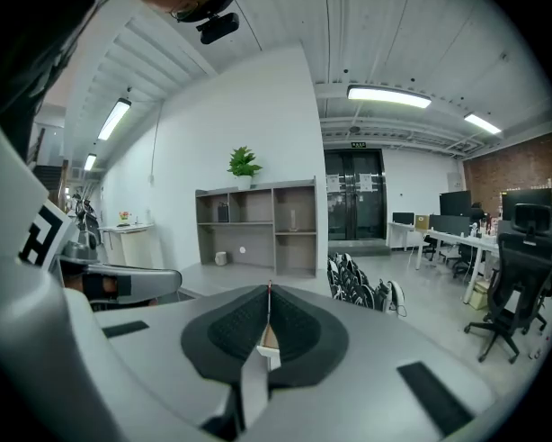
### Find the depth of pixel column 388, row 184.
Approx. 107.7 inches

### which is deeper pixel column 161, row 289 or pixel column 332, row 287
Pixel column 332, row 287

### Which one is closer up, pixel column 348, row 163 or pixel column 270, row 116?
Pixel column 270, row 116

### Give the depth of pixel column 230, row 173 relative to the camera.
Approx. 38.5 inches

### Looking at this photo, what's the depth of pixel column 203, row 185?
Approx. 41.5 inches

